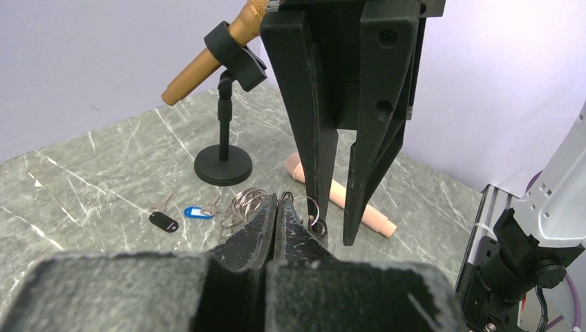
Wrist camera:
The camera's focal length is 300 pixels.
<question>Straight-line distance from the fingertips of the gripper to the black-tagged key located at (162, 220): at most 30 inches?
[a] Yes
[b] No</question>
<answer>[a]</answer>
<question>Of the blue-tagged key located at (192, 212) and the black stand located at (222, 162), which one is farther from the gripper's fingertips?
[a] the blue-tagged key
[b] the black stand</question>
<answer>[b]</answer>
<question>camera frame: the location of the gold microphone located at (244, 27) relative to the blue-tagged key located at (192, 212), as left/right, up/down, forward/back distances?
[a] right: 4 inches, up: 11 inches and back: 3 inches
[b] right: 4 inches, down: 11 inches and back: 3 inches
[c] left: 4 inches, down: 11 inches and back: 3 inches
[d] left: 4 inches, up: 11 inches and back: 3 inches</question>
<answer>[a]</answer>
